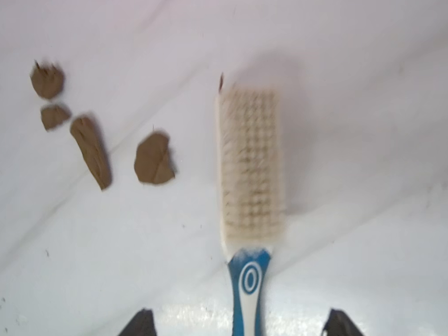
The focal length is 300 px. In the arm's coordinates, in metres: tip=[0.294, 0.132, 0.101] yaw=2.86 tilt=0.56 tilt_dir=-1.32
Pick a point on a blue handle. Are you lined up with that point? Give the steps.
Blue handle: at (249, 264)
Going straight down, the gripper lands at: (284, 254)
Gap right in the image ≈ -0.019 m
Gap up in the image ≈ -0.005 m
Image right, in the arm's axes = (cos(yaw), sin(yaw)) = (cos(2.86), sin(2.86)) = (-0.961, 0.278)
Image up, in the arm's axes = (-sin(yaw), cos(yaw)) = (-0.278, -0.961)
Move = gap right × image right + gap up × image up = -0.019 × (-0.961, 0.278) + (-0.005) × (-0.278, -0.961) = (0.020, 0.000) m
Target = tip + move = (0.294, 0.132) + (0.020, 0.000) = (0.314, 0.132) m
Length of the move = √(0.020² + 0.000²) = 0.02000 m
Lined up (within 0.02 m)? 0.02000 ≥ 0.02, so no
